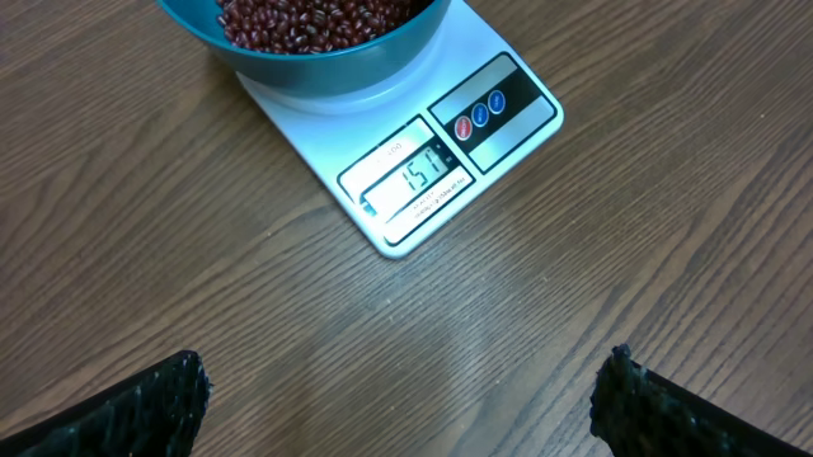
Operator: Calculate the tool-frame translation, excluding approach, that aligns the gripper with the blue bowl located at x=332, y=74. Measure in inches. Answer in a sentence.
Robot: It needs 1.4 inches to the left and 2.1 inches up.
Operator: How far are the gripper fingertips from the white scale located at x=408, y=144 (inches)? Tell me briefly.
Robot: My estimate: 7.2 inches.
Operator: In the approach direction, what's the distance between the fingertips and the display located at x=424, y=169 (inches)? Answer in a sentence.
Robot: I'd say 6.9 inches.
